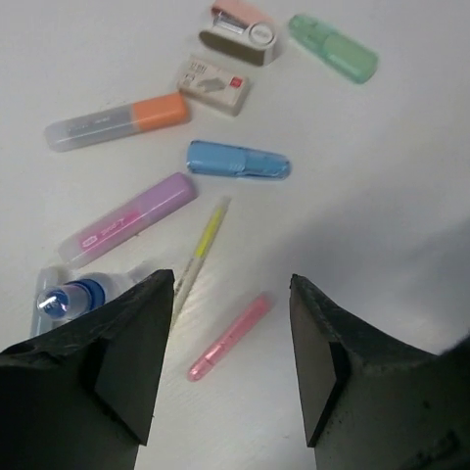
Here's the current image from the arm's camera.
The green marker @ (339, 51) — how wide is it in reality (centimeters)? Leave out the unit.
2.6
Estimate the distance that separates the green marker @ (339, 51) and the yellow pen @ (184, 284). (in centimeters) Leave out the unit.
23.8
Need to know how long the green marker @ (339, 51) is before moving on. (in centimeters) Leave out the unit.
8.6
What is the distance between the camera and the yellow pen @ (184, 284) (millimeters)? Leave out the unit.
315
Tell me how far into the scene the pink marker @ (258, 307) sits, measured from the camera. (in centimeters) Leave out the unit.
30.8
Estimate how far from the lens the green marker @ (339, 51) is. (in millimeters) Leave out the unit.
329
